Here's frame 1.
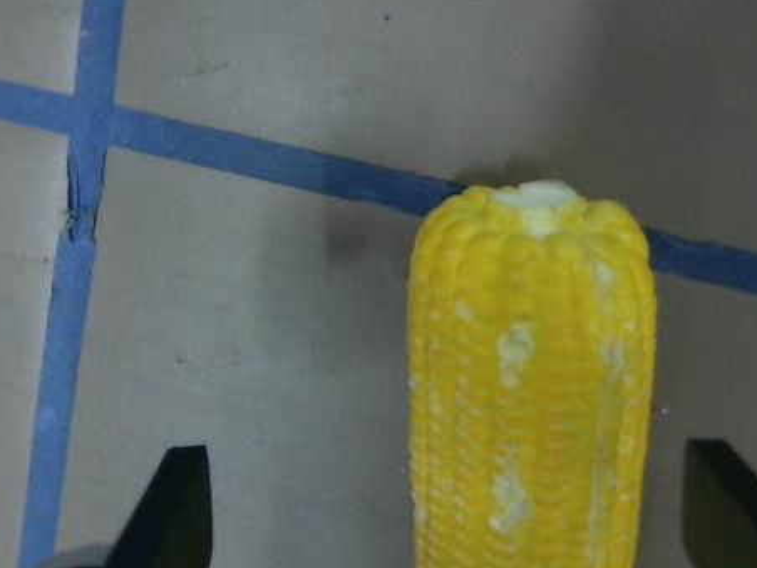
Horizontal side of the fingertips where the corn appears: right
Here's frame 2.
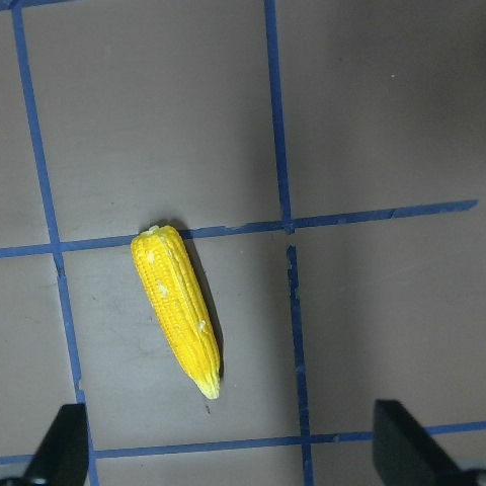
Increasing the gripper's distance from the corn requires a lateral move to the right.
